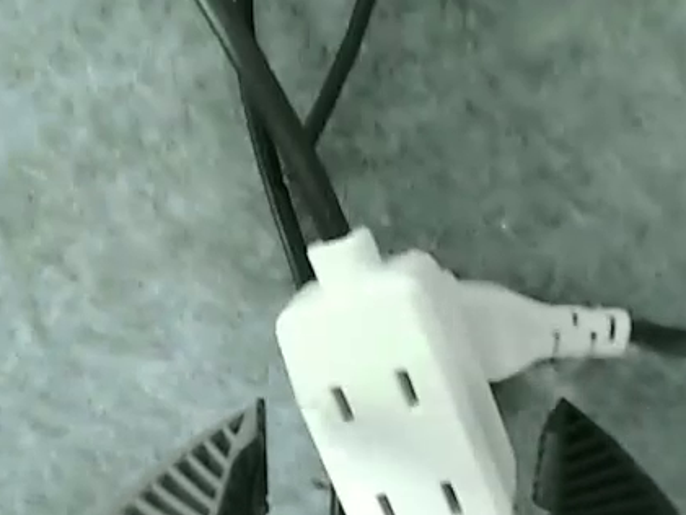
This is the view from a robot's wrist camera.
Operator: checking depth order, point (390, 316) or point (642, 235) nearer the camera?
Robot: point (390, 316)
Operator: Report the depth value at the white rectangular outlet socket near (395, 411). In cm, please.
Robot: 11.4 cm
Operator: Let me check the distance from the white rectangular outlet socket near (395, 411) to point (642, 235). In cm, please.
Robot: 6.0 cm
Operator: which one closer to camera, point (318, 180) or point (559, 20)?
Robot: point (318, 180)
